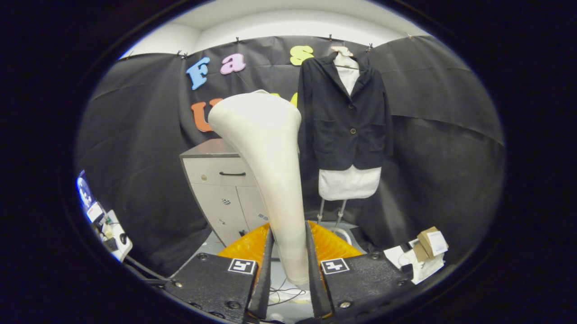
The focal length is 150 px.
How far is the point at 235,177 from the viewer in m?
0.553

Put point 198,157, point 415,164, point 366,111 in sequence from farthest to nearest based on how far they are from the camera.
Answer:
1. point 415,164
2. point 366,111
3. point 198,157

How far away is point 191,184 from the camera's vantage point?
1.843 ft

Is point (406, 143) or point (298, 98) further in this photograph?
point (406, 143)

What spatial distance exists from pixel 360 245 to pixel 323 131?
1251 millimetres

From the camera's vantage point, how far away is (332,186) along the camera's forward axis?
648 mm

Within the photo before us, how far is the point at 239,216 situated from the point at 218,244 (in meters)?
0.827

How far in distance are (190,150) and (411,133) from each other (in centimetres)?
122.9

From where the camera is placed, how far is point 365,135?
1.942 ft

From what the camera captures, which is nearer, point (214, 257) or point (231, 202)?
point (214, 257)

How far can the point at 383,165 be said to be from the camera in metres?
1.035

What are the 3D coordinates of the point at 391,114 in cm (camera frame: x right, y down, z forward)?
(67.2, -39.1, 75.0)

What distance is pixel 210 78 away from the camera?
0.815 meters

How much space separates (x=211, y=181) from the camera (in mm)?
557

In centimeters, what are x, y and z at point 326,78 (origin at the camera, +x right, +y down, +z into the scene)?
(14.4, -42.6, 50.5)

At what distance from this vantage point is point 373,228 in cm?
103.3

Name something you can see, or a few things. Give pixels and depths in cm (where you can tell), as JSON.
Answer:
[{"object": "dark jacket", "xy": [347, 117], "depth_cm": 56.9}, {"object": "grey cabinet", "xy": [221, 188], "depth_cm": 57.6}, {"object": "cream garment steamer", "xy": [270, 167]}, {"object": "white shirt", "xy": [349, 182], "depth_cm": 64.0}]

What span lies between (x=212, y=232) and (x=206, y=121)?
4.060 ft
